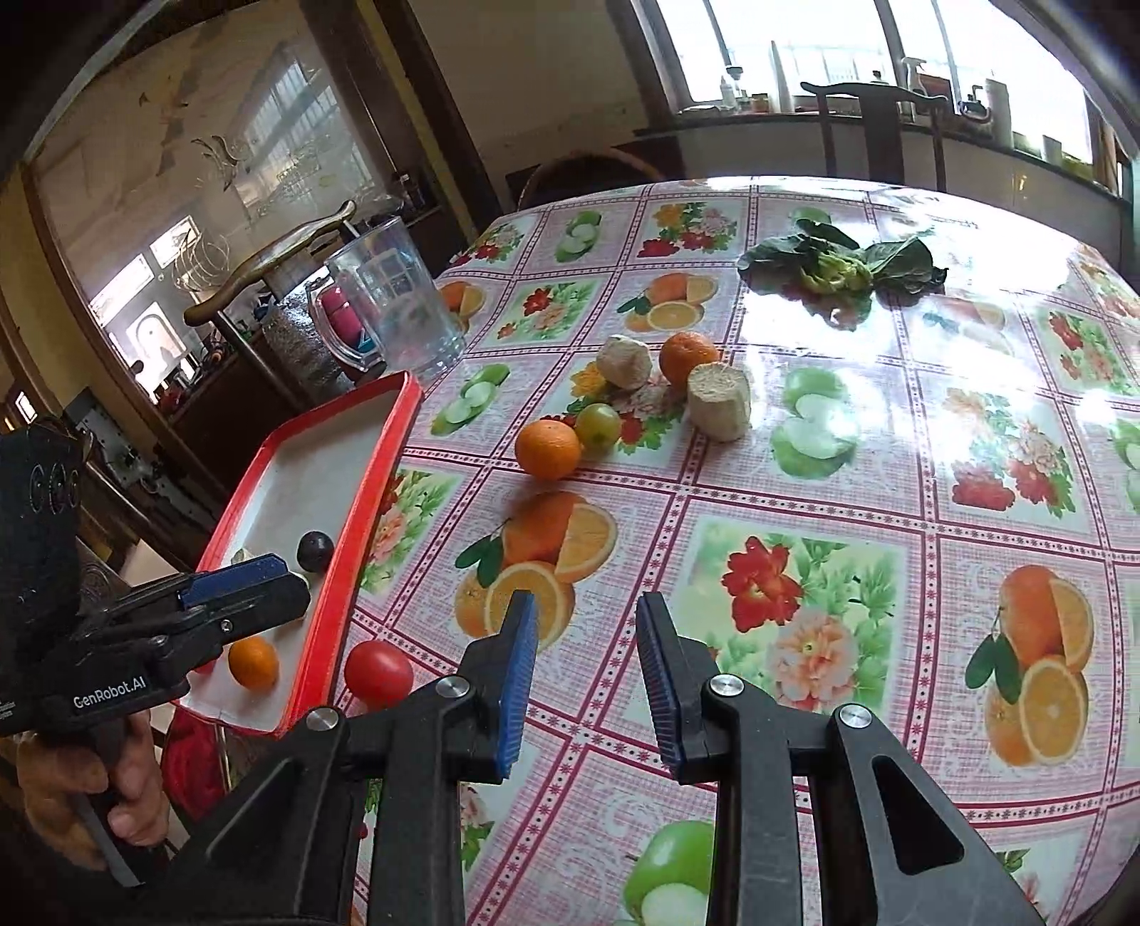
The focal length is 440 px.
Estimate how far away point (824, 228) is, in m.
0.286
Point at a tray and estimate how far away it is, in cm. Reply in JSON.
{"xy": [318, 474], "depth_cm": 34.1}
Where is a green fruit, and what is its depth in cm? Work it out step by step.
Location: (599, 426)
Edge pixels: (583, 409), (612, 445)
Span in the image = sqrt((612 - 583)**2 + (445 - 409)**2) = 46 px
Physical span ~ 2.5 cm
Depth = focal length * physical span / span in the image = 440 * 2.5 / 46 = 23.9 cm
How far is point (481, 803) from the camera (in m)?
0.139
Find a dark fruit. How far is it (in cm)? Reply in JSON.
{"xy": [314, 551], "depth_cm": 24.4}
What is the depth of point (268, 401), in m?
0.985
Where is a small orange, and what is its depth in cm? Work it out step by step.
Location: (548, 451)
Edge pixels: (518, 434), (577, 464)
Span in the image = sqrt((577 - 518)**2 + (464 - 434)**2) = 66 px
Physical span ~ 3.5 cm
Depth = focal length * physical span / span in the image = 440 * 3.5 / 66 = 23.3 cm
